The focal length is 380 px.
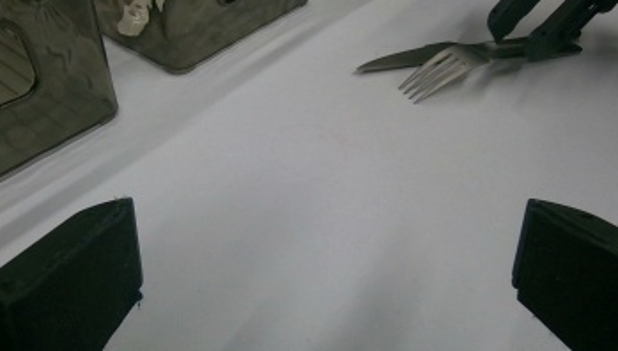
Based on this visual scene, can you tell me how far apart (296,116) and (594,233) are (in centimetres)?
16.3

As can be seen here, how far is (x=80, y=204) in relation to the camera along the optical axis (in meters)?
0.157

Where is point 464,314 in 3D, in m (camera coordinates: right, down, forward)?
(0.061, 0.054, 0.151)

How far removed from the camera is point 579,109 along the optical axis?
0.269m

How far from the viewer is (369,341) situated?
0.138 meters

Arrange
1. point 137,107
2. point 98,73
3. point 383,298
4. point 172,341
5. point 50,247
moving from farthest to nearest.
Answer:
point 137,107
point 98,73
point 383,298
point 172,341
point 50,247

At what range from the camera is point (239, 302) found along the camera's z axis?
0.140 metres

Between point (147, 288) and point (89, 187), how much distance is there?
0.058 metres

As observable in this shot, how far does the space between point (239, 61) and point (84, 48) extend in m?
0.103

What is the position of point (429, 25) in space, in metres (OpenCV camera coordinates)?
(0.099, -0.123, 0.323)

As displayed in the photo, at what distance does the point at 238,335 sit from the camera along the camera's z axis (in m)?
0.131

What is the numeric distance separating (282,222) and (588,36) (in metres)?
0.352

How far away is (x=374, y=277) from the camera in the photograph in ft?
0.511

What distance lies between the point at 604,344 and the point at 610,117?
259 mm

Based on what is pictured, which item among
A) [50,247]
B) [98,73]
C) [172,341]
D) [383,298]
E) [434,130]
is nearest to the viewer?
[50,247]

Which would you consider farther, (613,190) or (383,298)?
(613,190)

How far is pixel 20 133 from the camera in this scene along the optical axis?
15.3cm

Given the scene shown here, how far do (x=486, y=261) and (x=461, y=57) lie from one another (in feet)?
0.467

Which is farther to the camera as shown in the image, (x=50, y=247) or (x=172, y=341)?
(x=172, y=341)

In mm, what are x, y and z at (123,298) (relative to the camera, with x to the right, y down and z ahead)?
(-39, 26, 77)

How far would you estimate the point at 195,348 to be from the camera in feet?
0.414

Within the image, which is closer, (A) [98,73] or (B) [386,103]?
(A) [98,73]

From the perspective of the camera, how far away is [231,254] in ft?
0.500
